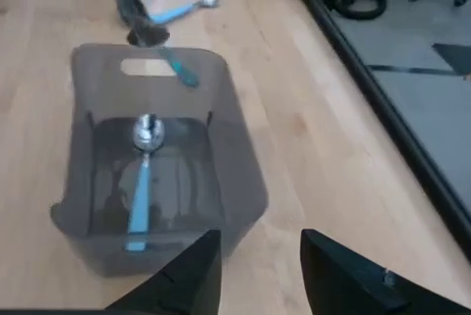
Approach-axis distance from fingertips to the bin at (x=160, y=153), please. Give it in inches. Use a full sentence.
The gripper's remaining advance to be level with the bin at (x=160, y=153) is 9.1 inches.

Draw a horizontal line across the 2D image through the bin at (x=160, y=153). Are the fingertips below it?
Yes.

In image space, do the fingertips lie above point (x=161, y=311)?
Yes.

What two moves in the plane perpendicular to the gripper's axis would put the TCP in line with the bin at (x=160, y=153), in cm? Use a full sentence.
To center the bin at (x=160, y=153) on the tool axis, the gripper moves 8.2 centimetres left and 3.2 centimetres down.

